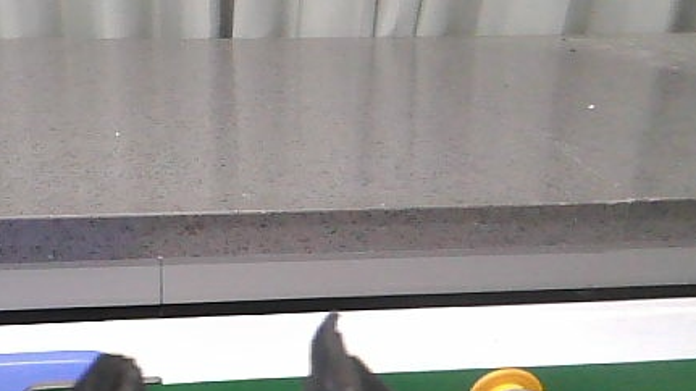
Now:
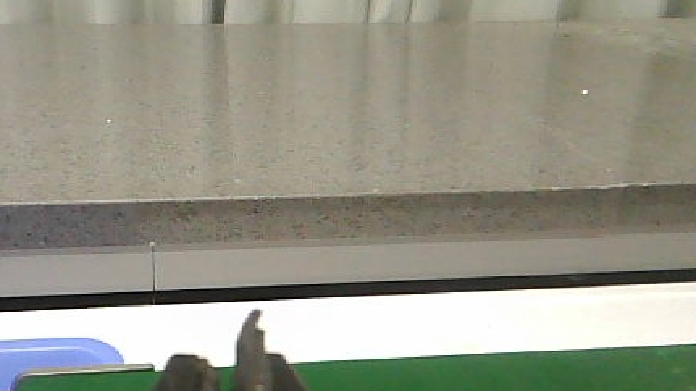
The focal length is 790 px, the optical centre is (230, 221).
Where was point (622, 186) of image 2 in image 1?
[630, 201]
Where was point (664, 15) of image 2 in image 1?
[671, 30]
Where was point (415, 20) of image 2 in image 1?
[422, 34]
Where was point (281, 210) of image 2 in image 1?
[289, 224]
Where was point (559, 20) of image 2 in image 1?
[565, 34]
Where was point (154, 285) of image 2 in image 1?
[160, 298]
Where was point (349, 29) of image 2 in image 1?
[356, 44]
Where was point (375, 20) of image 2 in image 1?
[382, 34]
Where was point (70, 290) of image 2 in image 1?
[78, 303]
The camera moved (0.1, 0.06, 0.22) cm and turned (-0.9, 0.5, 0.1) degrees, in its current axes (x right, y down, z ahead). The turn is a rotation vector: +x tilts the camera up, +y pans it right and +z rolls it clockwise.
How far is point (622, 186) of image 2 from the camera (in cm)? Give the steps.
Match in image 1: (630, 201)
Lens distortion: small
Without the rotation = (630, 201) rotated by (0.9, -0.5, -0.1) degrees = (622, 188)
Disparity in y = 188 − 186 = 2 px, too small to triangulate
Depth ≈ 63.4 cm
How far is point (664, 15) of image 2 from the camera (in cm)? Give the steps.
Match in image 1: (671, 30)
Lens distortion: small
Without the rotation = (671, 30) rotated by (0.9, -0.5, -0.1) degrees = (663, 17)
Disparity in y = 17 − 15 = 2 px, too small to triangulate
Depth ≈ 121.4 cm
